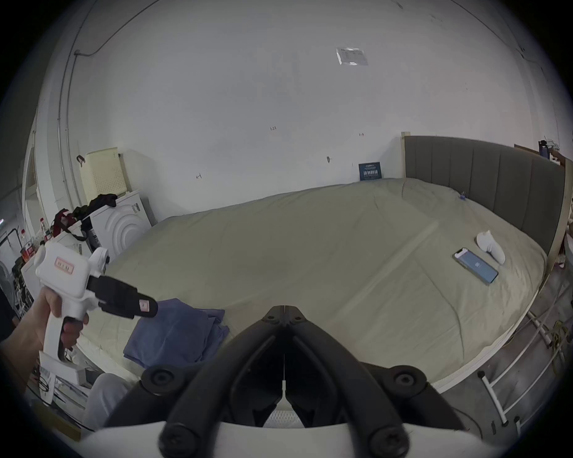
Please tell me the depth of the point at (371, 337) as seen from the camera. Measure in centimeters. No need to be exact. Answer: 24 centimeters.
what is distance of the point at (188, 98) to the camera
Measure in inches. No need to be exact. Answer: 37 inches.
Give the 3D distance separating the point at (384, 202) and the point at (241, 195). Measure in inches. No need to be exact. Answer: 38 inches.
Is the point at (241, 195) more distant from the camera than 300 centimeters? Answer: No.
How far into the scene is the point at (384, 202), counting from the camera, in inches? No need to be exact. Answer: 27 inches.
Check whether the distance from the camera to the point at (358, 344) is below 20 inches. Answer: Yes.
